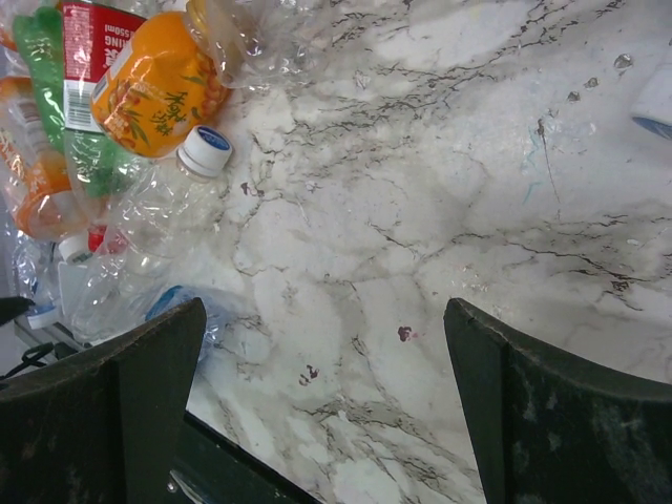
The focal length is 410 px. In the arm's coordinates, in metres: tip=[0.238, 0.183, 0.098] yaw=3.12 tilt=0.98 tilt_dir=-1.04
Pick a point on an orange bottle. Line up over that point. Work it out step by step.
Orange bottle: pixel (162, 89)
Going straight down, the gripper lands at: (428, 280)
Error right in the picture ≈ -0.154 m
Error up in the picture ≈ 0.116 m
Picture right, in the arm's axes = (cos(yaw), sin(yaw)) = (cos(3.12), sin(3.12)) = (-1.000, 0.022)
Picture up, in the arm's axes = (-sin(yaw), cos(yaw)) = (-0.022, -1.000)
Move = error right · picture right + error up · picture up = -0.154 · (-1.000, 0.022) + 0.116 · (-0.022, -1.000) = (0.151, -0.119) m
Goal = tip + move = (0.238, 0.183) + (0.151, -0.119) = (0.389, 0.064) m
Distance to move = √(0.151² + (-0.119)²) = 0.192 m
Lined up before moving (within 0.02 m)? 0.192 ≥ 0.02, so no
